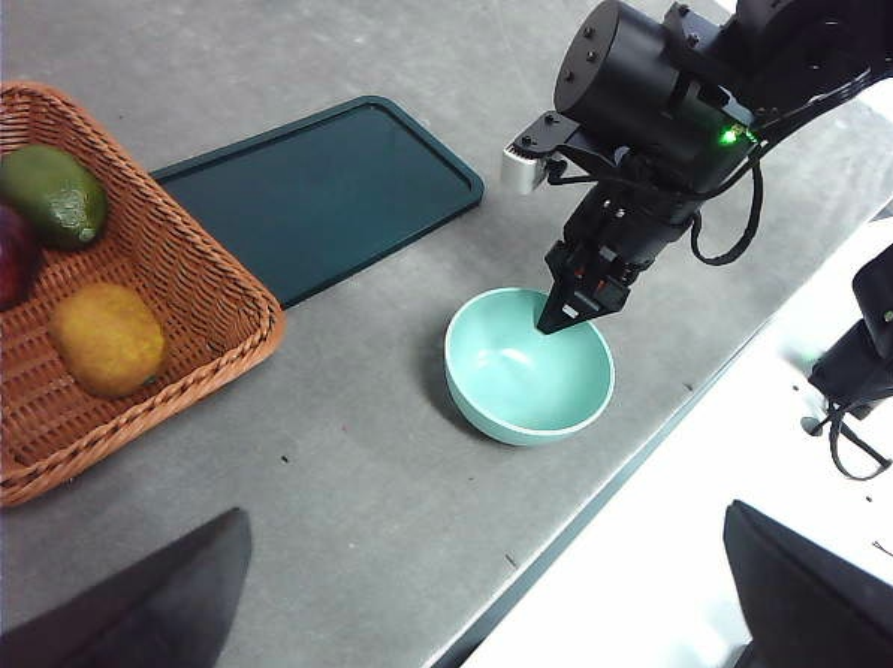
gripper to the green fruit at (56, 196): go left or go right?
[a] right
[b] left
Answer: [b]
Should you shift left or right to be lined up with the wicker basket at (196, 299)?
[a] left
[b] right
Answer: [a]
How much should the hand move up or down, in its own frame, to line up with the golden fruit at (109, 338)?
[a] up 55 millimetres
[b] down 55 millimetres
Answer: [b]
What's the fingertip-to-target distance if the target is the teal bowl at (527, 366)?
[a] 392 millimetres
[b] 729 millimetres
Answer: [a]
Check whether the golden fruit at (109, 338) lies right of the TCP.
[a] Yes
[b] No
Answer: [b]
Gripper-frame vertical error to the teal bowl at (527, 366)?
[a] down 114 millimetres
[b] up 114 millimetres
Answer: [a]
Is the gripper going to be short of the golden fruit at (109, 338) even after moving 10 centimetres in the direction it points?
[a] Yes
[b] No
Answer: [a]
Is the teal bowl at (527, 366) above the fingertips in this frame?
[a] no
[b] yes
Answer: [b]
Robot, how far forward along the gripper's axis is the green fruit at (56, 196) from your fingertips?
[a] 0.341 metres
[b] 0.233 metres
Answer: [a]
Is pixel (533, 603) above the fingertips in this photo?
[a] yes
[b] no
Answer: [b]
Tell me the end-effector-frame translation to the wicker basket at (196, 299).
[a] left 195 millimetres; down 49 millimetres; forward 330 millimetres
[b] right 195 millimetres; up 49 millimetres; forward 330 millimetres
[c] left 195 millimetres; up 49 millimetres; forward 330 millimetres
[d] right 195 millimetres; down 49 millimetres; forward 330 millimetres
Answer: [a]
